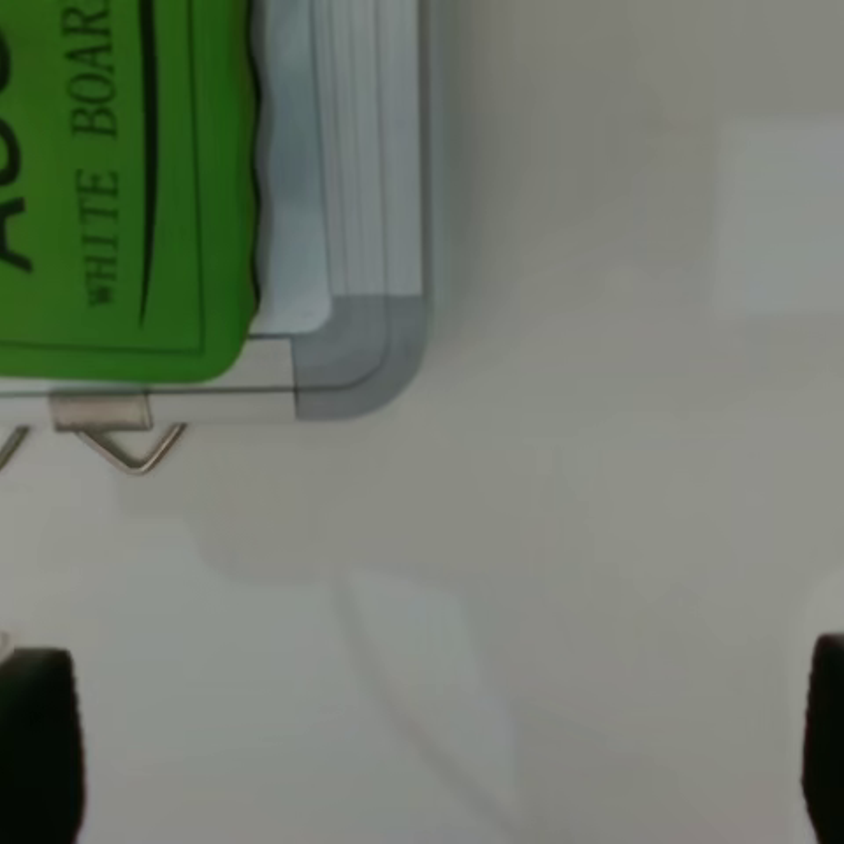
Would the gripper still be short of the eraser at (57, 192) after advancing 20 cm in the direction it points? Yes or no?
No

Gripper vs the eraser at (57, 192) in the camera picture: move up or move down to point straight at it?
Up

How far must the arm move sideways so the gripper is aligned with the eraser at (57, 192)? A rough figure will do.
Left 6 cm

